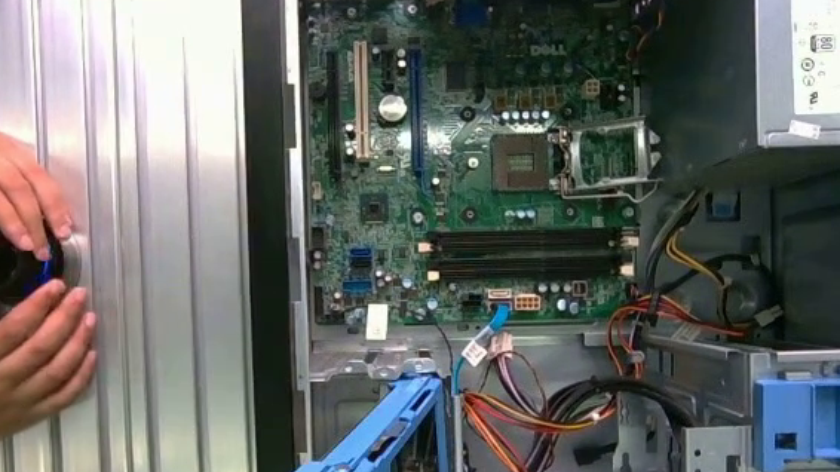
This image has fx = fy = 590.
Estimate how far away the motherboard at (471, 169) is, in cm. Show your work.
Physical size ≈ 23.3 cm
Edges: (469, 8), (473, 322)
Apparent size = √((473 − 469)² + (322 − 8)²) = 314 px
Depth = focal length × physical size / apparent size = 590 × 23.3 / 314 = 43.8 cm
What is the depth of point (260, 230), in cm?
28.8
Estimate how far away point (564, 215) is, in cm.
44.2
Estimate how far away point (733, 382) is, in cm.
31.5
